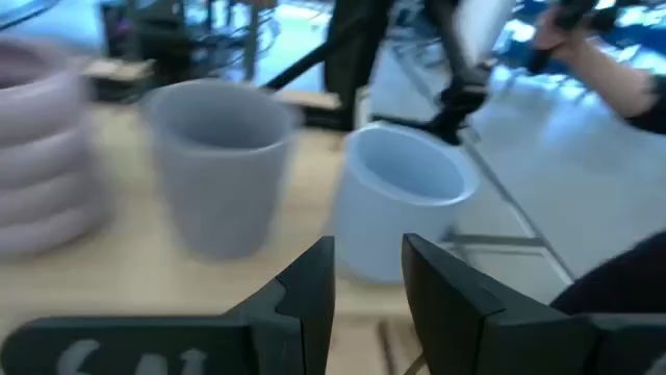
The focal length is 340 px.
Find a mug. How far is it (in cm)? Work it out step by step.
Position in the image: (408, 180)
Edges: (386, 283), (418, 131)
Size in pixels = √((418 - 386)² + (283 - 131)²) = 155 px
True size ≈ 11.5 cm
Distance = focal length × true size / size in pixels = 340 × 11.5 / 155 = 25.2 cm
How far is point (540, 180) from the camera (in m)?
2.328
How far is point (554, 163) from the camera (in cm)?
258.0
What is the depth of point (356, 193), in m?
0.213
